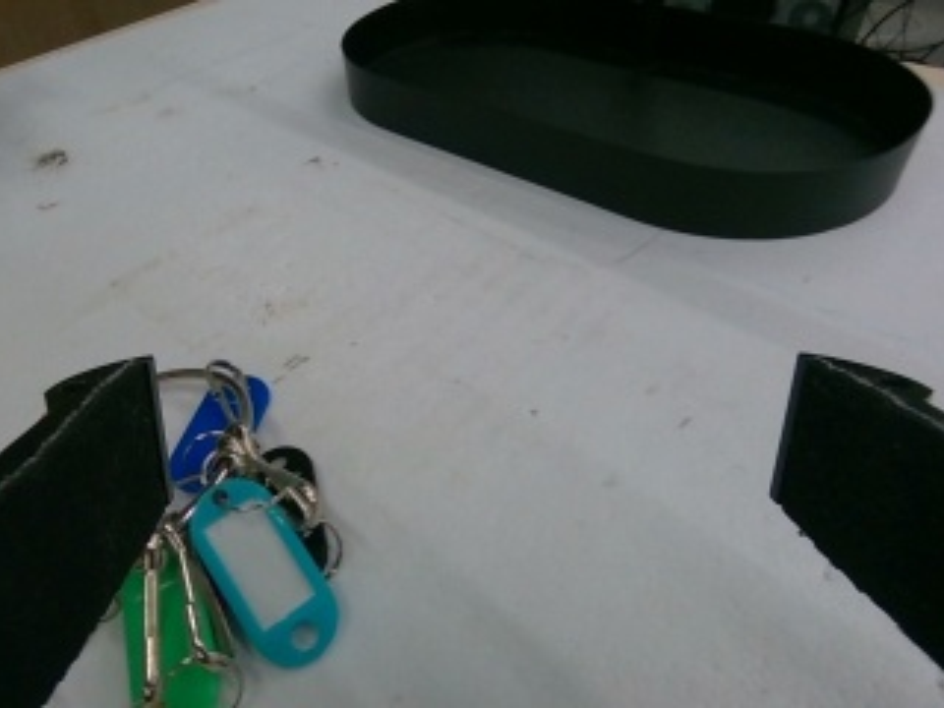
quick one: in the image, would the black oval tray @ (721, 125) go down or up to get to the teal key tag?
down
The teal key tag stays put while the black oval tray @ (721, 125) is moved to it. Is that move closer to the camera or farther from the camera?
closer
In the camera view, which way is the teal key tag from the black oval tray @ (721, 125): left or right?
left
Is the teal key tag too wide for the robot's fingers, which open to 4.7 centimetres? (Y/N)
N
